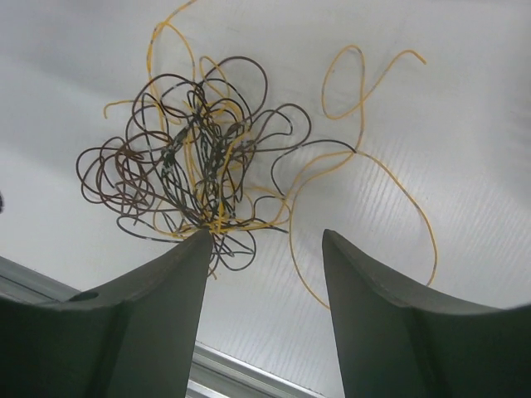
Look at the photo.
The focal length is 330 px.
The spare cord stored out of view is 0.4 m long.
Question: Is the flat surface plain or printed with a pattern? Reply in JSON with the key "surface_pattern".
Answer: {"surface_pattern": "plain"}

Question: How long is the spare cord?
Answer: 0.4 m

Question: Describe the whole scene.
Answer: Thin dark and yellow strands are bunched in a messy tangle on a pale, flat surface, with some yellow strands looping off to the right. Two dark gripper fingers reach in from the bottom, and an edge of the surface shows at the lower left.

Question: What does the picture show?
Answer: A tangle of thin dark and yellow strands lies on a pale surface in front of two dark gripper fingers.

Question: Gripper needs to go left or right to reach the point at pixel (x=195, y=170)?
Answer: Left

